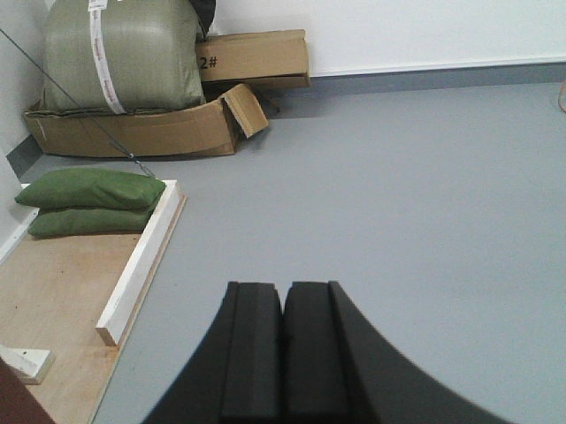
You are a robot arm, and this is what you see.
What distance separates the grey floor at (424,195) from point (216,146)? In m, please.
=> roughly 0.891 meters
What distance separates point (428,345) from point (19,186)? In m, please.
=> roughly 1.488 meters
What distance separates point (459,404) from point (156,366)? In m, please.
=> roughly 1.184 meters
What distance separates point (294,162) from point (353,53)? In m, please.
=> roughly 0.739 meters
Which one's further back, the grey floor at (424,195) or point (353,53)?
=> Point (353,53) sits farther back.
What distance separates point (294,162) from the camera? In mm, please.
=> The depth is 1850 millimeters.
